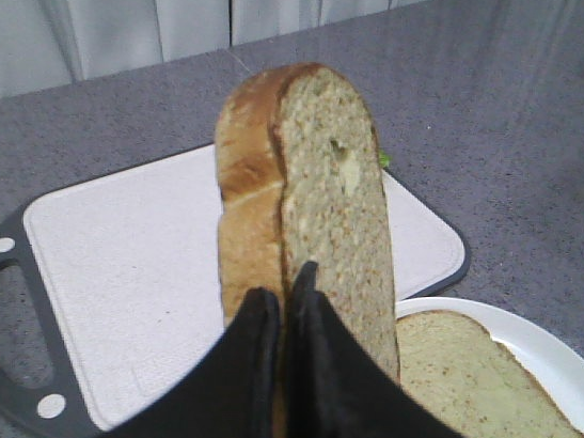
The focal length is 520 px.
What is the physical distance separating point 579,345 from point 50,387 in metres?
0.35

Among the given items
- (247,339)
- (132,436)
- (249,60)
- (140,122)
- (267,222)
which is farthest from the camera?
(249,60)

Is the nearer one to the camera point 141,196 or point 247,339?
point 247,339

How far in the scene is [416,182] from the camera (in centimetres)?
49.3

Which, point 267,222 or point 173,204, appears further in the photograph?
point 173,204

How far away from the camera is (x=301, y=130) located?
5.49 inches

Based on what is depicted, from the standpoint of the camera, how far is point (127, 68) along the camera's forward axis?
0.62m

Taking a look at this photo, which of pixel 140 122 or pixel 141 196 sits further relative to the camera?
pixel 140 122

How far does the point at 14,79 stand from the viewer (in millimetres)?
555

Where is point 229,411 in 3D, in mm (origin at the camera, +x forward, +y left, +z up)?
(70, 8, -25)

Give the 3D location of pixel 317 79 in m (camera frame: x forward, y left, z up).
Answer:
(0.153, -0.008, 0.041)

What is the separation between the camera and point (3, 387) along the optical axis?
31.5cm

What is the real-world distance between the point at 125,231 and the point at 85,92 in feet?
0.78

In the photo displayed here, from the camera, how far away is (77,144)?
20.14 inches

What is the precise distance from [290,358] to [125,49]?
57.9 cm

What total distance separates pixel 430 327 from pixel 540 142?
0.30 meters

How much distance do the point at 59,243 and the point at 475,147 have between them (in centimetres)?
40.0

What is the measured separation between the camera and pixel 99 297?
14.65 inches

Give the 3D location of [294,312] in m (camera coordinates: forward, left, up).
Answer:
(0.115, 0.000, -0.020)

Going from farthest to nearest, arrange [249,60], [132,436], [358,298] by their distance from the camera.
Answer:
[249,60]
[358,298]
[132,436]

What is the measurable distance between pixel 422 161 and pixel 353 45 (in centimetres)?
25.4

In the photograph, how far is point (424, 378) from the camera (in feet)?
1.05

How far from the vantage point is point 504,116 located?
58.2 centimetres
